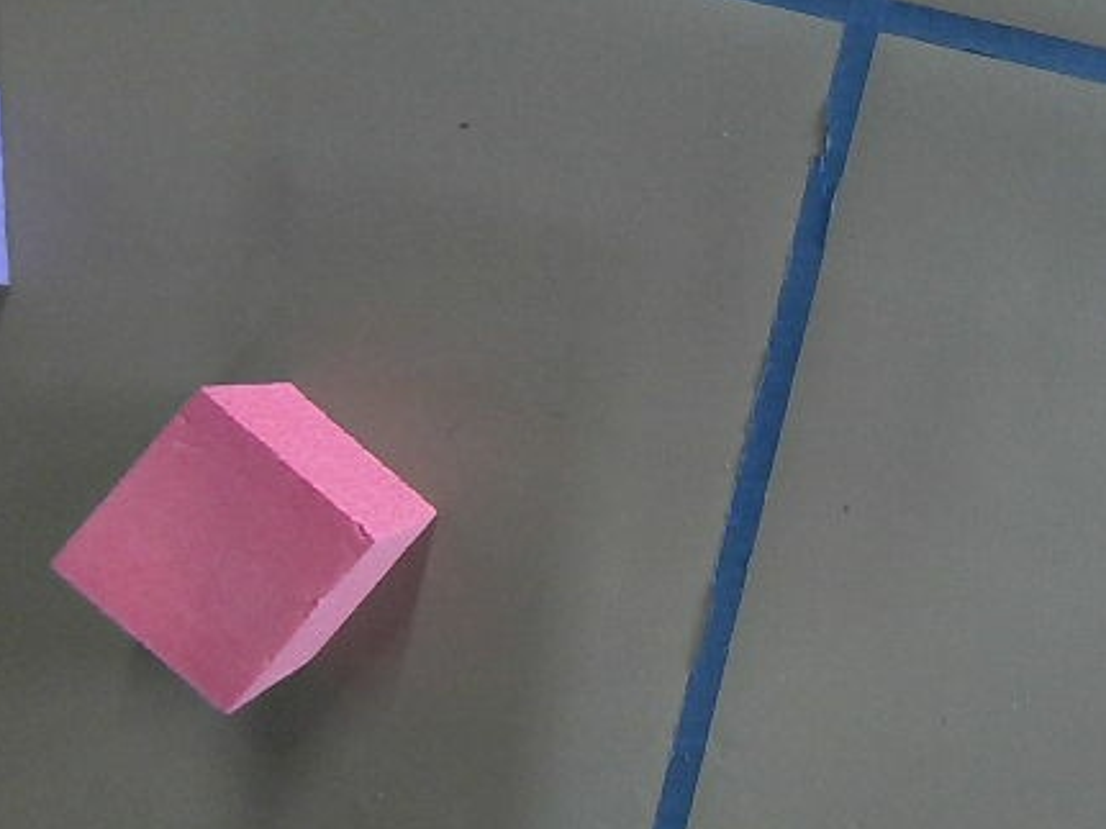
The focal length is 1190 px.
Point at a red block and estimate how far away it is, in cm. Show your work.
Pixel: (245, 545)
Edges: (149, 648), (341, 427)
Size in the image = sqrt((341 - 149)^2 + (648 - 427)^2) = 293 px
Physical size: about 7.9 cm
Depth = focal length * physical size / size in the image = 1190 * 7.9 / 293 = 32.1 cm
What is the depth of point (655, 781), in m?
0.365
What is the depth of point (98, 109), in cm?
35.7
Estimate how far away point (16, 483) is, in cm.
36.3
